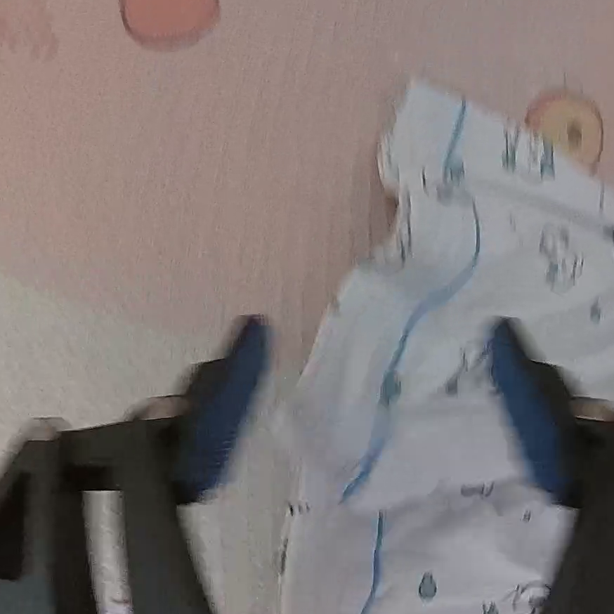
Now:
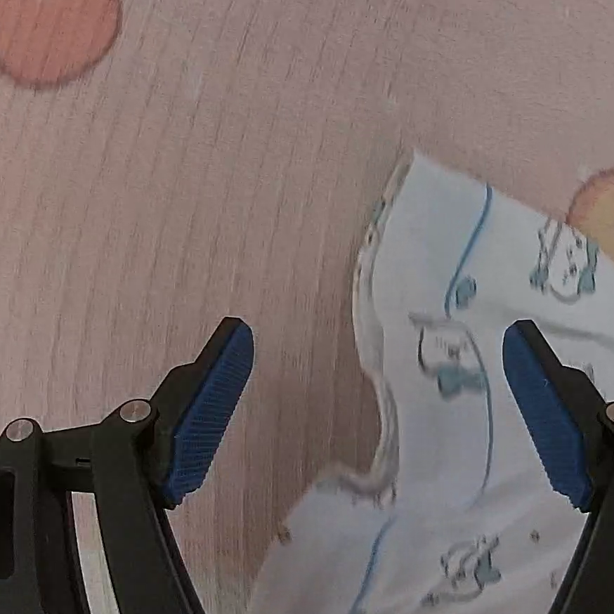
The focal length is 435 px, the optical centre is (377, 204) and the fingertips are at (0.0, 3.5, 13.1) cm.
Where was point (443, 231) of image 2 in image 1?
[435, 126]
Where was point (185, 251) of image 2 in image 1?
[263, 144]
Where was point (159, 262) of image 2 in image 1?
[244, 149]
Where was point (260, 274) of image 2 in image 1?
[316, 156]
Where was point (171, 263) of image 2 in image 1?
[253, 149]
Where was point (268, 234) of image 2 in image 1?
[319, 133]
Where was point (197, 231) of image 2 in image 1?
[270, 133]
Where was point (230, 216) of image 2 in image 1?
[292, 124]
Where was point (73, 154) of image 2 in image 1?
[184, 88]
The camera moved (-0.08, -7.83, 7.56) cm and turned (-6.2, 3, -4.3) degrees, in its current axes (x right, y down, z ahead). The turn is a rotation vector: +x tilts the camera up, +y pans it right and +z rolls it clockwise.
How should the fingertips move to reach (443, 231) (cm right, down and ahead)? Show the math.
Same point in image 1: (435, 126)
Lens distortion: small
With the camera's turn undone = (435, 126) rotated by (6.2, -3, 4.3) degrees = (421, 81)
Disparity in y = 81 - 231 = -150 px
Pixels from centre = 81 - 204 = -123 px
Depth = (focal length * move down - pixels from centre * move ahead) / disparity = (435 * (-7.83) - (-123) * 7.56) / (-150) = (-3406.05 - (-929.88)) / (-150) = -2476.17 / (-150) = 16.5 cm
Right of the camera = (x - centre x) * depth / focal length = (443 - 377) * 16.5 / 435 = 2.5 cm
Down from the camera = (y - centre y) * depth / focal length = (231 - 204) * 16.5 / 435 = 1.0 cm
From the fingertips = (right, down, depth) - fingertips = (2.5, 1.0, 16.5) - (0.0, 3.5, 13.1) = (2.5, -2.5, 3.4) cm
Between the fingers? no
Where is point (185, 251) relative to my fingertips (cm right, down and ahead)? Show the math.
Same point in image 1: (263, 144)
Lens distortion: significant, but it mostly cancels in the depth
With the camera's turn undone = (263, 144) rotated by (6.2, -3, 4.3) degrees = (242, 84)
Disparity in y = 84 - 251 = -167 px
Pixels from centre = 84 - 204 = -120 px
Depth = (focal length * move down - pixels from centre * move ahead) / disparity = (435 * (-7.83) - (-120) * 7.56) / (-167) = (-3406.05 - (-907.2)) / (-167) = -2498.85 / (-167) = 15.0 cm
Right of the camera ≈ -7.1 cm
Down from the camera ≈ 1.7 cm
From the fingertips = (right, down, depth) - fingertips = (-7.1, 1.7, 15.0) - (0.0, 3.5, 13.1) = (-7.1, -1.8, 1.9) cm
Between the fingers? no
